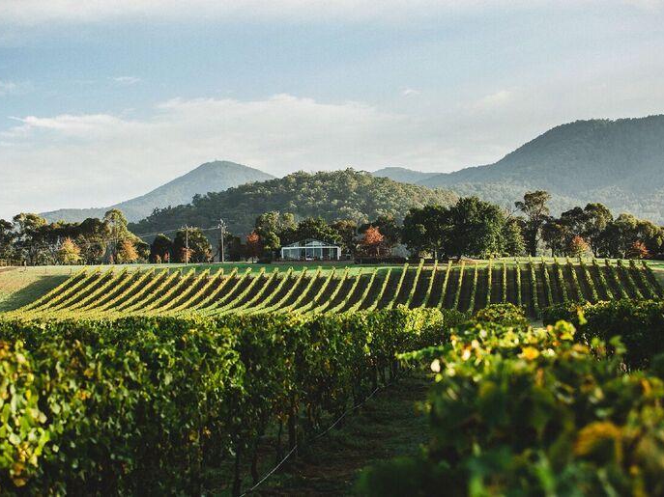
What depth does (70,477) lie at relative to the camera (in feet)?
21.3

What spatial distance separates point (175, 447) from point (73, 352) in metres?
2.02

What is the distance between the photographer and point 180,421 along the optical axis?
782 centimetres

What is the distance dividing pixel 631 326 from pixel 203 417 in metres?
9.55

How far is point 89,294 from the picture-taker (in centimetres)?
6362

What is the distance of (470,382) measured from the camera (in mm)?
3800

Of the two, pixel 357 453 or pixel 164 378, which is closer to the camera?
pixel 164 378

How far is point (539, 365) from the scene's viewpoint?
359 centimetres

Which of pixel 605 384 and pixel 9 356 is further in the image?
pixel 9 356

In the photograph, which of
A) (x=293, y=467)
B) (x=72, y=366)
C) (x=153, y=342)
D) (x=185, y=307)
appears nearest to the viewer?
(x=72, y=366)

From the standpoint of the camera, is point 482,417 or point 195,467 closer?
point 482,417

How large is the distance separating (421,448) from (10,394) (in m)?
4.29

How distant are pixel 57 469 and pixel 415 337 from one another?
19.5m

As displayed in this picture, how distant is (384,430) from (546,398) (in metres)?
11.7

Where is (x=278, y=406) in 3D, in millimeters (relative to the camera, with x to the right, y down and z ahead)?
(-908, 2709, 10488)

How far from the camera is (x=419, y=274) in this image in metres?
68.4

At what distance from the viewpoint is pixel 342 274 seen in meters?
69.1

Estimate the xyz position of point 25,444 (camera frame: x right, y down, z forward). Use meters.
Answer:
(-2.87, 1.84, 5.74)

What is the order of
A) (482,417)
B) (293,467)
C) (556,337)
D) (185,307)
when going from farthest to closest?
(185,307) → (293,467) → (556,337) → (482,417)

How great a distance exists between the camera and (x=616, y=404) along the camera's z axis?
267 cm

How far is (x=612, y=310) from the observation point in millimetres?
15035

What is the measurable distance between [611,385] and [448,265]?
65142mm

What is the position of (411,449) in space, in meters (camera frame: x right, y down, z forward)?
(1.51, 3.83, 11.72)
